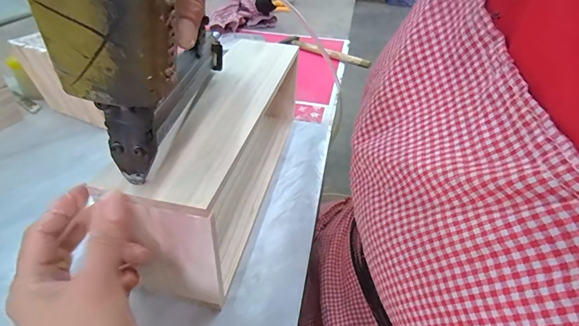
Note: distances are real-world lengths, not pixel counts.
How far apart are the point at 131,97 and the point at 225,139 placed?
0.115 meters

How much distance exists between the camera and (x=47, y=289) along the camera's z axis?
0.671 ft

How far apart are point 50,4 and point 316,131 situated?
1.405ft

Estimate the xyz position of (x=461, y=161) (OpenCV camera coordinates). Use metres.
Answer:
(0.075, -0.001, 0.147)

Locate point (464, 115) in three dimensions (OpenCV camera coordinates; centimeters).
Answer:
(8.4, -2.3, 16.1)

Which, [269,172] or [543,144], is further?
[269,172]

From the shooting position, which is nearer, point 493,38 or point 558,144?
point 558,144

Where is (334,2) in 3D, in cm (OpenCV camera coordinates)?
(17.9, -64.5, 135.3)

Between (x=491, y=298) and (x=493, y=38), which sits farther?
(x=493, y=38)

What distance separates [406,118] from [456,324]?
0.108 meters

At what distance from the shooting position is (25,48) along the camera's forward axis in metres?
0.483

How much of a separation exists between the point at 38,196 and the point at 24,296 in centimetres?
24.2

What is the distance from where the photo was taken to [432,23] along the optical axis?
188 millimetres

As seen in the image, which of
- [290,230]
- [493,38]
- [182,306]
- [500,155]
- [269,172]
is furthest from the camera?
[269,172]

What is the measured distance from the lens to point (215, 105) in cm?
33.6

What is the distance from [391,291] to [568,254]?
83 mm

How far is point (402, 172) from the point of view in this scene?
0.564ft

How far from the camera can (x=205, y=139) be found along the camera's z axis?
28.7 cm

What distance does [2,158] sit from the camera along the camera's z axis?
1.458 ft

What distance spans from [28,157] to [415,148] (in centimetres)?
49.9

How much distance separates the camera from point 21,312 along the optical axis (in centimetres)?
19.8

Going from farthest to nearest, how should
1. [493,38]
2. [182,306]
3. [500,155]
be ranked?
[182,306] > [493,38] > [500,155]

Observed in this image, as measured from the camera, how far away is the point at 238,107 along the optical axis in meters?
0.336
